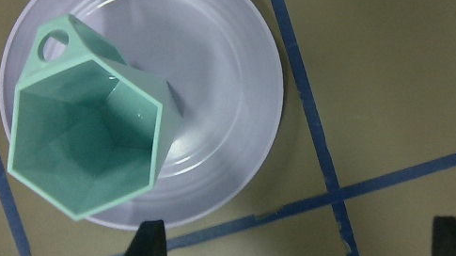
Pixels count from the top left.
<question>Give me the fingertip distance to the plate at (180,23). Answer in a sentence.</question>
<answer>Measured at the fingertips, my distance to the plate is 20.5 centimeters.</answer>
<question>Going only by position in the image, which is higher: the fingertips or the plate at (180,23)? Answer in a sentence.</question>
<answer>In the image, the plate at (180,23) appears higher than the fingertips.</answer>
